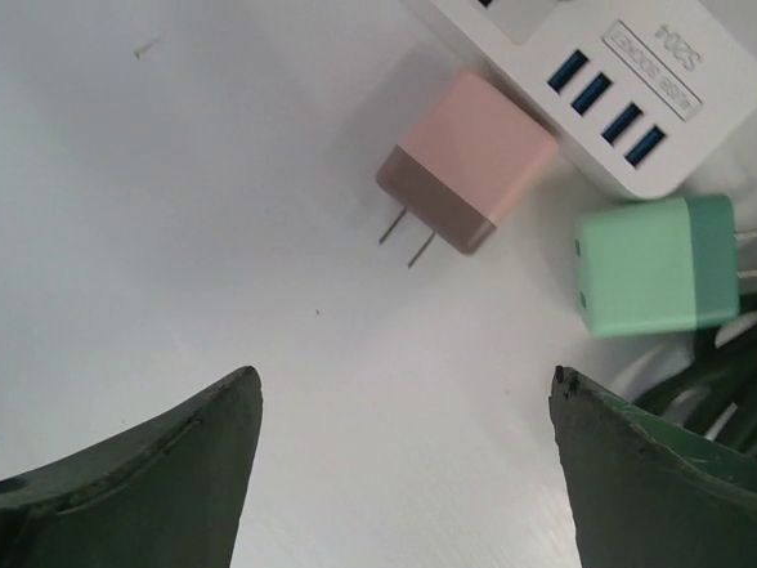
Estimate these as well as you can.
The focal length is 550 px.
- When listing objects in order starting from the image's right edge, does the adapter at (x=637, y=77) come after or before the gripper? Format: JSON
- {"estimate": "before"}
- Relative to the plug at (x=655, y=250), is steering to the left a move toward or away from it? Format: JSON
- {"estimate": "away from"}
- Cropping away the lower part of the picture bit by bit, which of the plug or the adapter is the last to remain? Format: JSON
- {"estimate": "the adapter"}
